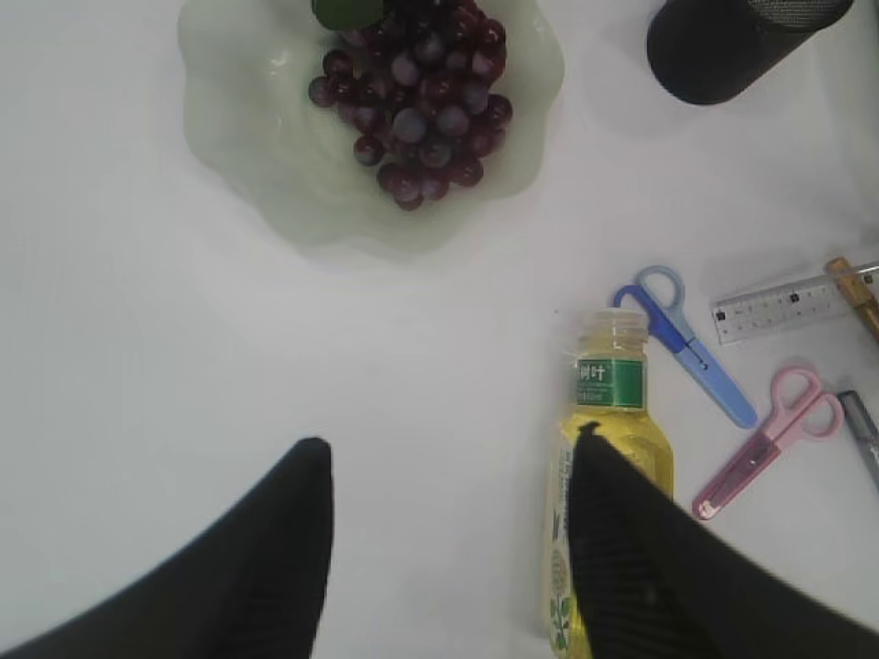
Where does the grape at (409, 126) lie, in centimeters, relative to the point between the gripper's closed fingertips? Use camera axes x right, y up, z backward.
(-1.9, 13.1, -25.3)
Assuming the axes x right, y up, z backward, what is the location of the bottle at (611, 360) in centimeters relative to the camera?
(10.0, -3.1, -39.4)
